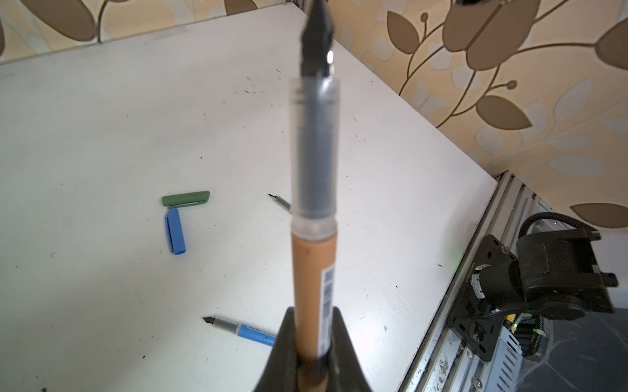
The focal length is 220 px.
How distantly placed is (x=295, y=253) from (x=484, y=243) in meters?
0.472

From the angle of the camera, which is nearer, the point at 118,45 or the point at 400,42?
the point at 118,45

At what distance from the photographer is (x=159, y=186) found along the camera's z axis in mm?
310

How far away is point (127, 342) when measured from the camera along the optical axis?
23.2 centimetres

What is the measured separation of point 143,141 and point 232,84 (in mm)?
189

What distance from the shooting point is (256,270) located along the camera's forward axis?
0.293 m

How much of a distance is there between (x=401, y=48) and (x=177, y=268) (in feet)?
2.155

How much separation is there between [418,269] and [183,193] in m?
0.377

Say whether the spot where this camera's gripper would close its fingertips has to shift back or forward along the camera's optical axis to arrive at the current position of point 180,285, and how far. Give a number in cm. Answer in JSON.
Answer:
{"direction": "forward", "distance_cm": 17.2}

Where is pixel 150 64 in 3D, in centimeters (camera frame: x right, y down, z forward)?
(-30.1, -22.6, 40.4)

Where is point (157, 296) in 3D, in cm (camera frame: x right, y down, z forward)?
(-18.2, 11.0, 25.5)

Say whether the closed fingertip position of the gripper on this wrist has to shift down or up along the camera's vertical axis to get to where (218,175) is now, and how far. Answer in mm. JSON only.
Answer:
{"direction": "up", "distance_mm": 79}

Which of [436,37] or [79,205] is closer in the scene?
[79,205]

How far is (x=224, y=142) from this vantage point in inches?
14.50

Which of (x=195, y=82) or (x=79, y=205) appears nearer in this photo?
(x=79, y=205)

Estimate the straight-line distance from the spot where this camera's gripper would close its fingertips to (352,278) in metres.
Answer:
0.242

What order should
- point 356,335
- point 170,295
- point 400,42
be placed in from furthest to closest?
1. point 400,42
2. point 356,335
3. point 170,295

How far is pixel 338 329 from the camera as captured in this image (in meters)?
0.077

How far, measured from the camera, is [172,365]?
23.2 cm

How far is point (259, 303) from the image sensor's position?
0.278 metres

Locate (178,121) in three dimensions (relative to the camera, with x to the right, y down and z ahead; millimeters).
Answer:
(-226, -116, 364)

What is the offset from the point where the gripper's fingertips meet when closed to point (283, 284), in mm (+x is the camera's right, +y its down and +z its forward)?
(-40, 61, 200)

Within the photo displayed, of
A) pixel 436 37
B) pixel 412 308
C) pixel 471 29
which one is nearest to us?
pixel 412 308

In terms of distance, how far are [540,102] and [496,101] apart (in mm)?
71

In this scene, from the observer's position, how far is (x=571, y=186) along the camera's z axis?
0.467m

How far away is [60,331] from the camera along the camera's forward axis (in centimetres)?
22.3

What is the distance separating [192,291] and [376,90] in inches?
21.13
